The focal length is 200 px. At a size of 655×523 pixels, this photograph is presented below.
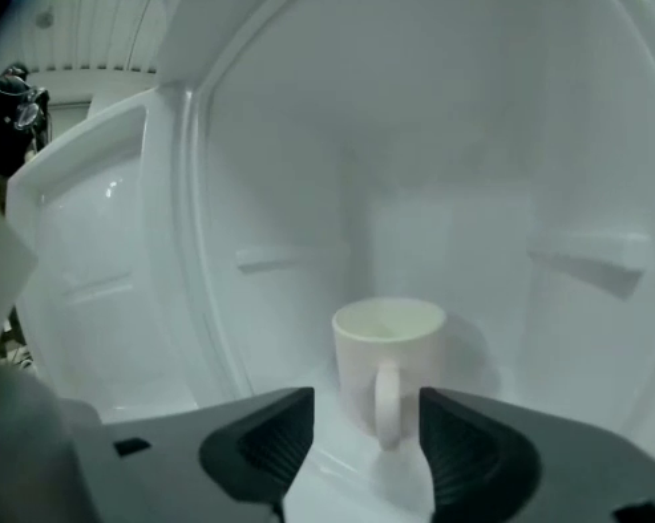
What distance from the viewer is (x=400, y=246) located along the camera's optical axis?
0.216m

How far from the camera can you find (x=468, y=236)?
0.169 meters

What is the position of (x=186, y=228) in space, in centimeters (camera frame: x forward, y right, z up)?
(15.5, -11.6, 2.9)

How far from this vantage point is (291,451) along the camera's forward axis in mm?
60

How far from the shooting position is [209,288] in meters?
0.150

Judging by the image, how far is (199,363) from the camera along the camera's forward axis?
16.2 centimetres

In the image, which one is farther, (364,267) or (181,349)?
(364,267)

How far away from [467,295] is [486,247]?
53 mm

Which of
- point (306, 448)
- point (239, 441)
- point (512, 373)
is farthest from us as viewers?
point (512, 373)

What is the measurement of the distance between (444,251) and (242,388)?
0.773 feet

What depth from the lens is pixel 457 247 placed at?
17.6 centimetres

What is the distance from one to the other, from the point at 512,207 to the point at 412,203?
0.100 metres

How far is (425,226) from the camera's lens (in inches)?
7.71

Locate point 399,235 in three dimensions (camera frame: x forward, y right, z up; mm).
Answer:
(215, 79, 30)

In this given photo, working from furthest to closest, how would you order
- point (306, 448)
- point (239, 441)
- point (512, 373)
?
point (512, 373) > point (306, 448) > point (239, 441)

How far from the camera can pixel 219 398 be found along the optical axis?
0.162m

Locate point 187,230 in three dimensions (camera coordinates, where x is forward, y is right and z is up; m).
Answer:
(0.155, -0.115, 0.028)

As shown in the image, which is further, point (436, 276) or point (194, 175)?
point (436, 276)

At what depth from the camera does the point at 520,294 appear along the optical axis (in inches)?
5.38

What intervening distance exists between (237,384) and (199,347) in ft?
0.154

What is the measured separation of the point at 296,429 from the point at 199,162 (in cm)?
19.0

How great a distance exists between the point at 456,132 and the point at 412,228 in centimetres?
11.4

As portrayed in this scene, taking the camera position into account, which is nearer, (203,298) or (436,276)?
(203,298)
